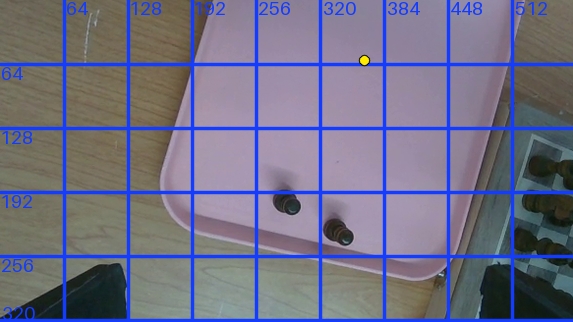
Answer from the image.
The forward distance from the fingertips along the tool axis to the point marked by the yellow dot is 8 inches.
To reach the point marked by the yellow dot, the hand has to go right.
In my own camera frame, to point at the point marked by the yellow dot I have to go up.
